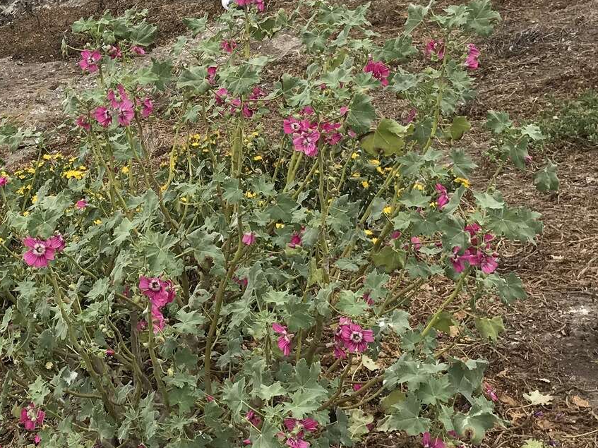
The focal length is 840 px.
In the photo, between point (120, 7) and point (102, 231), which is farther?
point (120, 7)

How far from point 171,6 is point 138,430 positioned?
12.6 metres

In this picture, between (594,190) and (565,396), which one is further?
(594,190)

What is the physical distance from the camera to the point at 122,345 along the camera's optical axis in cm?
361

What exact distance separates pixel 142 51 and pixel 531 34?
21.4ft

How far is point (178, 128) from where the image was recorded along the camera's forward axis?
3.44 meters

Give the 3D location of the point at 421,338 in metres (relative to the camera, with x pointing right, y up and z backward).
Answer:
(0.39, -0.36, -2.95)

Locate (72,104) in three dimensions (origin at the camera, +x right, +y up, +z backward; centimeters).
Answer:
(-98, 52, -352)

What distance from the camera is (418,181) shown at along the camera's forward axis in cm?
388

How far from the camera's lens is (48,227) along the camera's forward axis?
2.82 metres

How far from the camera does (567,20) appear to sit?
9.59 meters

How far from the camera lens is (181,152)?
5788 millimetres

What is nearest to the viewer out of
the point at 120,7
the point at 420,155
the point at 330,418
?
the point at 420,155

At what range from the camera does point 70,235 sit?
3.23m

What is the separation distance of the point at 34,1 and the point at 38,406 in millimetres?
18655

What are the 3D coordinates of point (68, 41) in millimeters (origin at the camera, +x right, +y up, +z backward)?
(-3852, 3058, -13461)

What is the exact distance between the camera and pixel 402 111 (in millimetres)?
7695

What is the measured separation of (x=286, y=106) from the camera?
11.2 ft

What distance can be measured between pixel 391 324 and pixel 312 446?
58 centimetres

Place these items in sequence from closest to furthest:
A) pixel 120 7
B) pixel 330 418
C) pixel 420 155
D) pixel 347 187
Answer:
pixel 420 155
pixel 330 418
pixel 347 187
pixel 120 7

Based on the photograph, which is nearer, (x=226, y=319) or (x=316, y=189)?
(x=226, y=319)

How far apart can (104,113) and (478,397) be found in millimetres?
1729

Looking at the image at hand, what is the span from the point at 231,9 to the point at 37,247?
1540mm
